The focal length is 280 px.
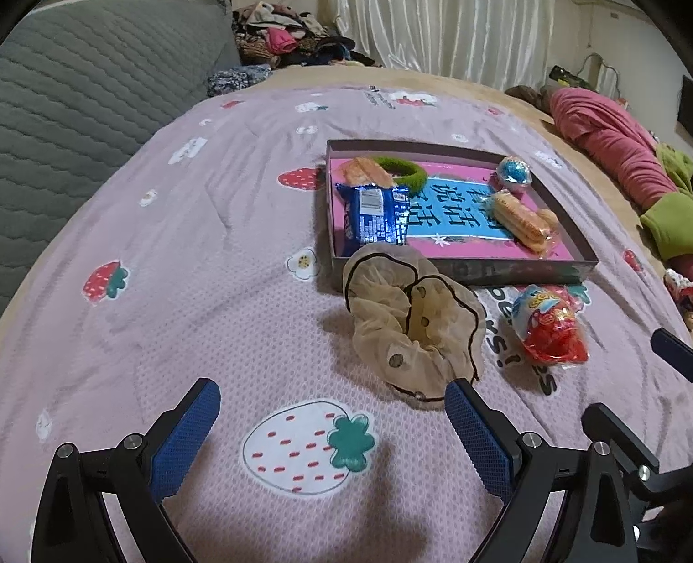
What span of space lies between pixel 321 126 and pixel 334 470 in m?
0.479

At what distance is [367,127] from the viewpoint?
1.396 feet

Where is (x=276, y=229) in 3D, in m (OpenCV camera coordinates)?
(-0.067, -0.050, 0.263)

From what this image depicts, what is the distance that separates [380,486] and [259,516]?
0.071 metres

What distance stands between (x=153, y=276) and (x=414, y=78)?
1271mm

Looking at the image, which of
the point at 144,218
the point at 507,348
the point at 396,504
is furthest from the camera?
the point at 144,218

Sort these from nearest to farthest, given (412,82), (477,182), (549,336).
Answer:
1. (549,336)
2. (477,182)
3. (412,82)

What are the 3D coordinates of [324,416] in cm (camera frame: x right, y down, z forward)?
(-1.3, 8.0, 15.4)

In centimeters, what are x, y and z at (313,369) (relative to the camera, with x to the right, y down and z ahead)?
(-2.1, 5.7, 17.5)

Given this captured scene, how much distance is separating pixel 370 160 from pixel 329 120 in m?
0.236

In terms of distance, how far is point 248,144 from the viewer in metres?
0.393

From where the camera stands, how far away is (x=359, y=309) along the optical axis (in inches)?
6.60

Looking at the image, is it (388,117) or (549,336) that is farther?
(388,117)

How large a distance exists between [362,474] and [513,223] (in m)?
0.284

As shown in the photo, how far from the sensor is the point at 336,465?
0.134m

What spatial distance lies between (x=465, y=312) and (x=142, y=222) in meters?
0.345

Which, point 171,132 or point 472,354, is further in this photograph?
point 171,132

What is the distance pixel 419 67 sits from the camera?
182.1 cm

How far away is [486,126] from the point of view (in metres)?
0.513

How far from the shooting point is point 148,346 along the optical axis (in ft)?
0.568

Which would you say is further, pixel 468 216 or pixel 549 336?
pixel 468 216

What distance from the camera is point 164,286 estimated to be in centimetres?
21.0

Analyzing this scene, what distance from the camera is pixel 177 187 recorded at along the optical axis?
31.6cm
